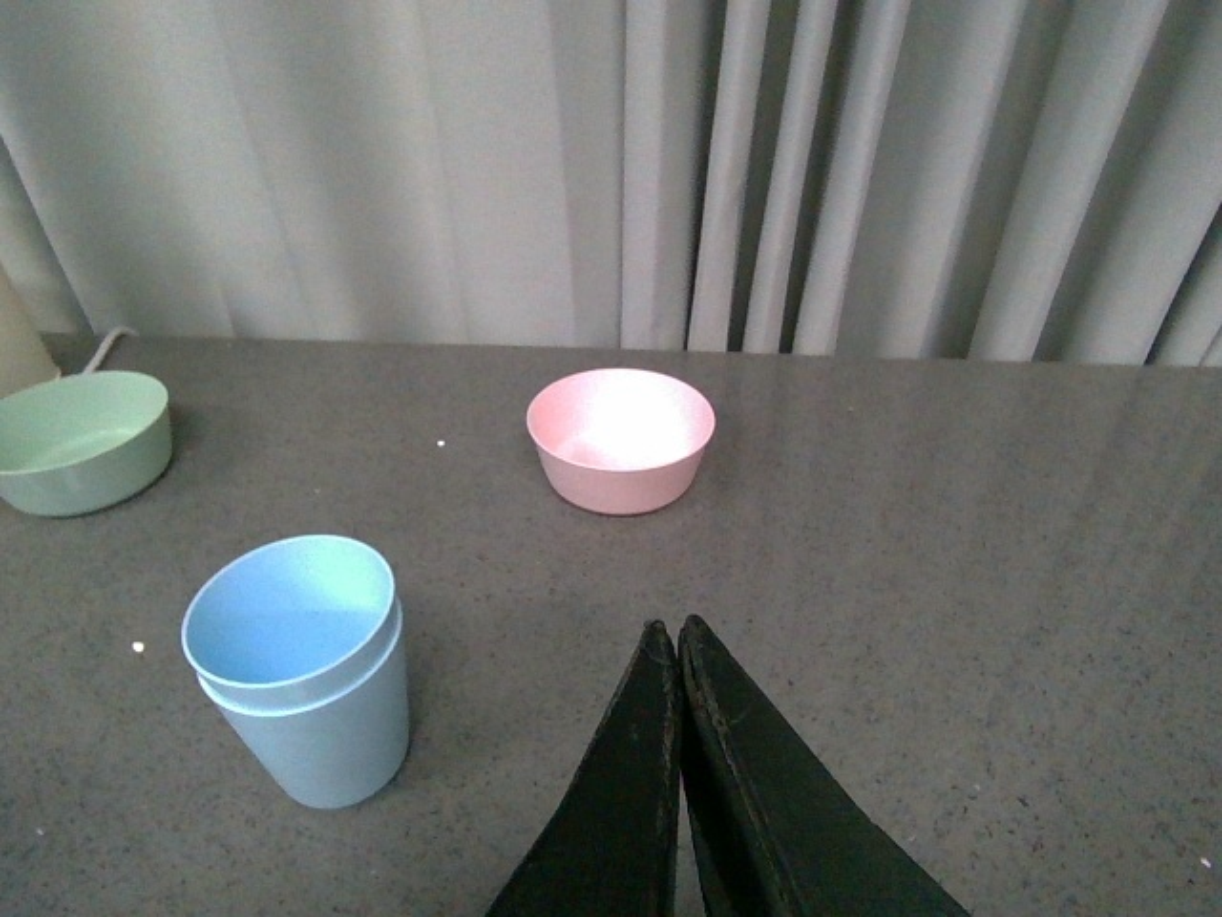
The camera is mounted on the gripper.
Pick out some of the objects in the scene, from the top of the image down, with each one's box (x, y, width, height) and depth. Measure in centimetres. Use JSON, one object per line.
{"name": "white curtain", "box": [0, 0, 1222, 365], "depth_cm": 58.3}
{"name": "pink bowl", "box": [527, 369, 189, 147], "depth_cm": 54.2}
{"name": "light green bowl", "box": [0, 371, 172, 145], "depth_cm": 54.3}
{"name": "light blue cup", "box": [181, 535, 228, 273], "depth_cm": 33.1}

